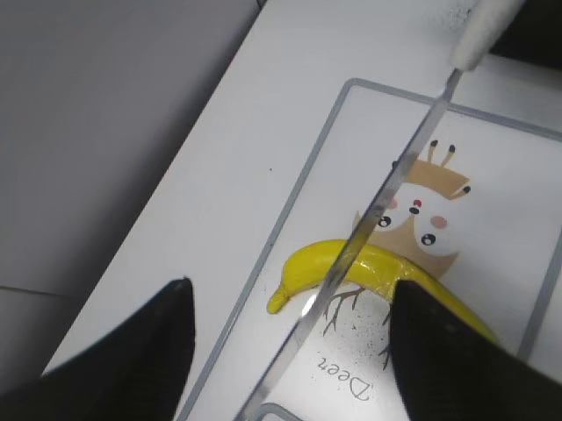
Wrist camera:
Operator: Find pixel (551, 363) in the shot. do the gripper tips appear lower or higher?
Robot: Higher.
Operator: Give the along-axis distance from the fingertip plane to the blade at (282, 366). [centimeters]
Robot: About 18.8 cm.
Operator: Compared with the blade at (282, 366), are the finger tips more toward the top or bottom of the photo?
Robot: Top.
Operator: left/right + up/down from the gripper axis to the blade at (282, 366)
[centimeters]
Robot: Left 0.5 cm; down 18.5 cm.
